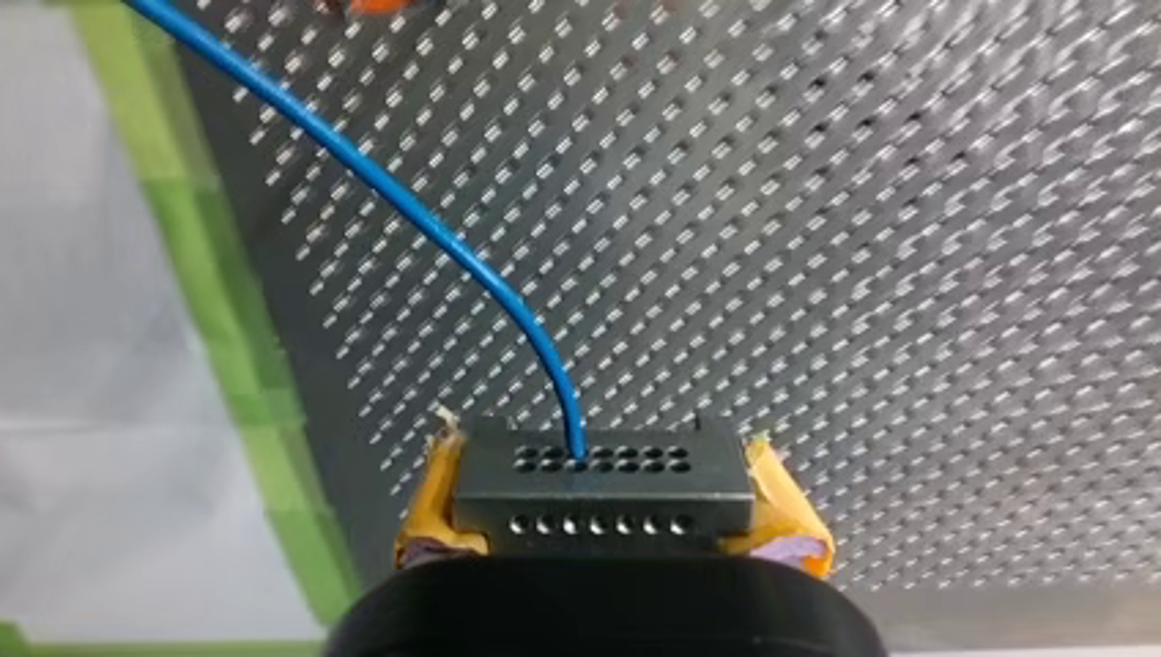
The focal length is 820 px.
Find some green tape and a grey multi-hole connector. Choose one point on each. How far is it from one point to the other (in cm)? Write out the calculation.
Green tape: at (130, 47), depth ≈ 36.3 cm
Grey multi-hole connector: at (655, 496), depth ≈ 11.2 cm
Gap across the image ≈ 25.9 cm
Depth gap = 36.3 - 11.2 = 25.1 cm
Straight-line distance = sqrt(gap across the image^2 + depth gap^2) = sqrt(25.9^2 + 25.1^2) = 36.1 cm
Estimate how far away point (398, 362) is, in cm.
44.7
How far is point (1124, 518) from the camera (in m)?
0.465
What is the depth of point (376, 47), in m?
0.355
